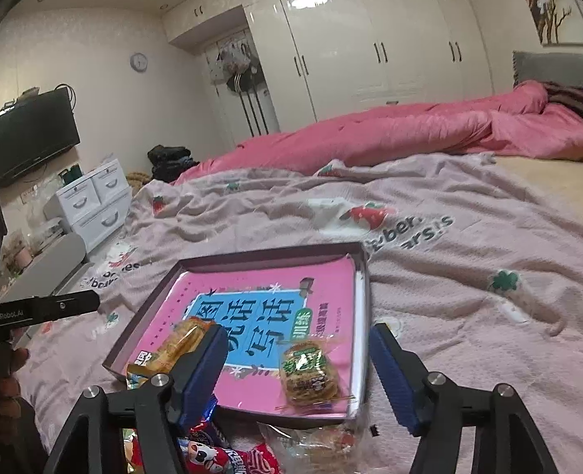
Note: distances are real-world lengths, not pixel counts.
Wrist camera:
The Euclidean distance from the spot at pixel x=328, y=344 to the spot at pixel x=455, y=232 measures 220mm.
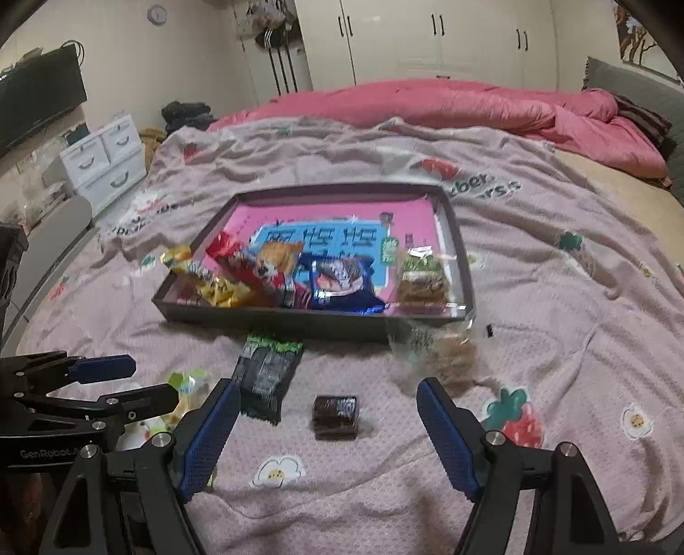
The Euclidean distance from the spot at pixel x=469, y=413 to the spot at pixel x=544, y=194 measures 409mm.
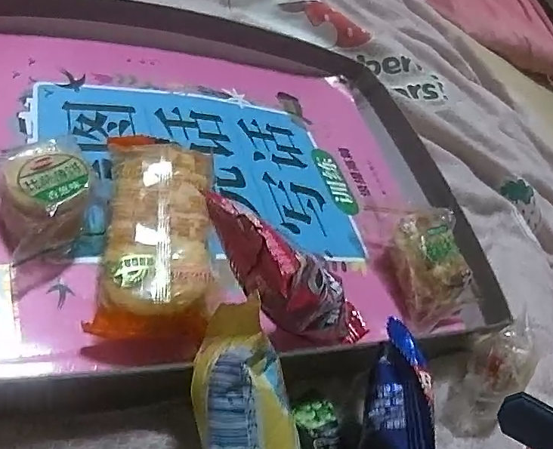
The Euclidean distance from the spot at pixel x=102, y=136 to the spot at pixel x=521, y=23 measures 1367mm.
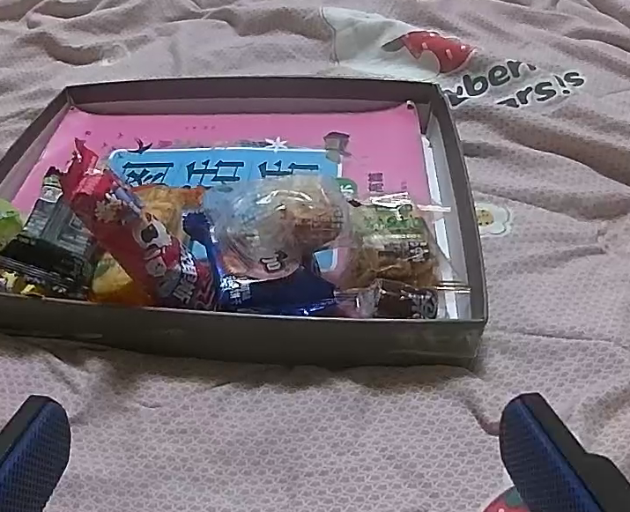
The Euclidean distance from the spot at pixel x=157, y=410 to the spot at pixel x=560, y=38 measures 500mm.
